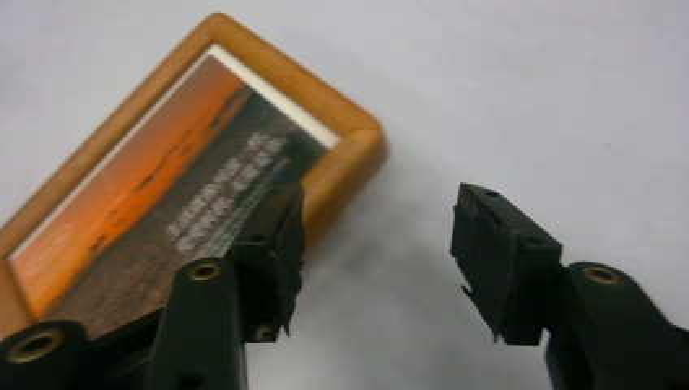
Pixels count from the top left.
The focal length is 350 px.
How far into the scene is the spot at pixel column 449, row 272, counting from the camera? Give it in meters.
I'd say 0.163 m.
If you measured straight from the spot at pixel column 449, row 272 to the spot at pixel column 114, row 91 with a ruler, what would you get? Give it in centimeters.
The distance is about 25.2 cm.
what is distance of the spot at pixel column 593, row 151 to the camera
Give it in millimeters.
Approximately 186 mm.
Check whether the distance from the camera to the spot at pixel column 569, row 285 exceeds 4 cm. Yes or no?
Yes
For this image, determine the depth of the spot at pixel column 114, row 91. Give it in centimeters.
It's roughly 24.8 cm from the lens.
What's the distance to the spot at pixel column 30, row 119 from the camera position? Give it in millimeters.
243 mm from the camera.
